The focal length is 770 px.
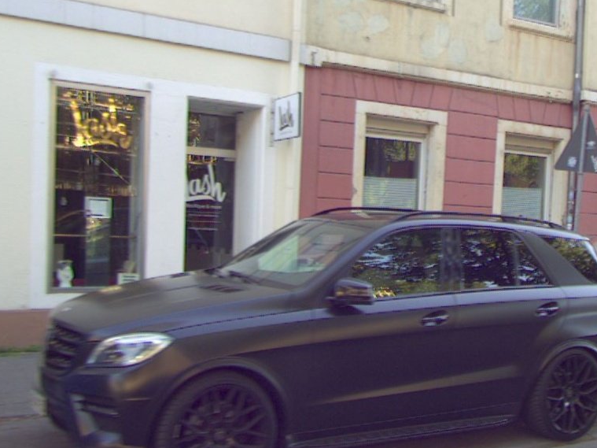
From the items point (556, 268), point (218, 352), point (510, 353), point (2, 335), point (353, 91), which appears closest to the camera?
point (218, 352)

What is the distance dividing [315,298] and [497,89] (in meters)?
7.53

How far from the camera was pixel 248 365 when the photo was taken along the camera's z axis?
15.5ft

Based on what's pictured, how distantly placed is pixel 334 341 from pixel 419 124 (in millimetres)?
6743

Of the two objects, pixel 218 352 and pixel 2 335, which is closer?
pixel 218 352

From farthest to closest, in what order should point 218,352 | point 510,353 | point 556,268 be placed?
point 556,268, point 510,353, point 218,352

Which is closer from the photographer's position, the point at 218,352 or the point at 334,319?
the point at 218,352

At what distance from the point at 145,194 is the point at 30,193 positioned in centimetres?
125

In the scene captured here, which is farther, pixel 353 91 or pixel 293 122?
pixel 353 91

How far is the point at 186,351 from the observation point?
4.52 m

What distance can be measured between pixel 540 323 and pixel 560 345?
251 millimetres

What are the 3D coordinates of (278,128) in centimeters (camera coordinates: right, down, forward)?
(-22, -113, 973)

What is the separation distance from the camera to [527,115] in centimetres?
1178

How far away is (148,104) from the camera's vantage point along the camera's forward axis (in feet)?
30.2

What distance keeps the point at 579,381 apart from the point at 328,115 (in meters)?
5.35

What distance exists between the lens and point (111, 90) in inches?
354

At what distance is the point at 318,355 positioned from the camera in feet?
16.0

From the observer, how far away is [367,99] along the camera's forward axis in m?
10.6

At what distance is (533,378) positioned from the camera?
5.81 m

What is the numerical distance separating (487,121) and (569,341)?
19.6ft

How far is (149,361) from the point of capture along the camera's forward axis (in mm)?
4446

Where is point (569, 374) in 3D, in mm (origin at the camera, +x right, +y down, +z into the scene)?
(2145, 1143, 5937)

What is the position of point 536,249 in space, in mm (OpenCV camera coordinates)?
(1882, 189, 5947)
